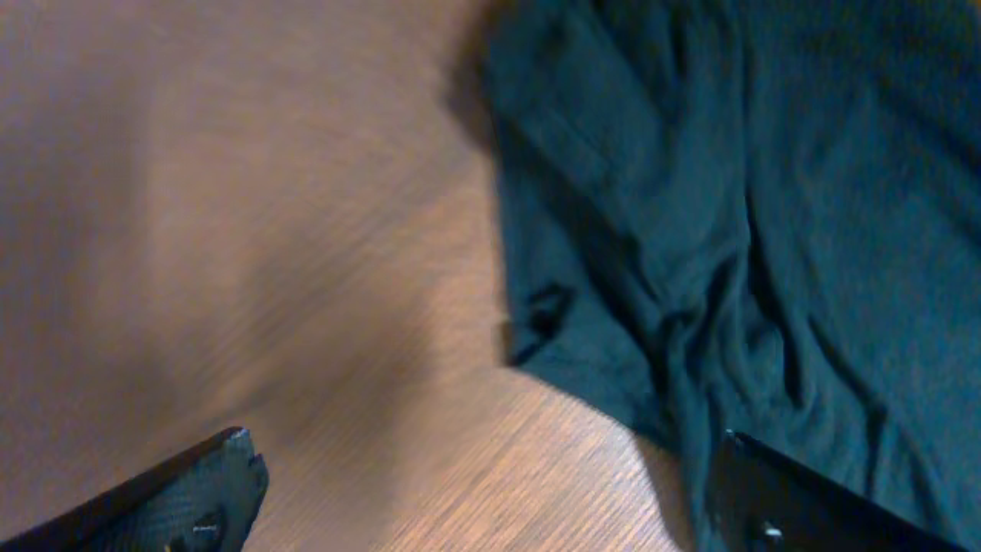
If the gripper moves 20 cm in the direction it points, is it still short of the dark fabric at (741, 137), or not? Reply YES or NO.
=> NO
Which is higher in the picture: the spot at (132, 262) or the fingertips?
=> The spot at (132, 262)
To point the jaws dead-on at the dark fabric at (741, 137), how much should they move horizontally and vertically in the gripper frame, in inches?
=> Right by 3.6 in, up by 1.7 in
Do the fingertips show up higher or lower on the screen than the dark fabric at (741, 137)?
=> Lower
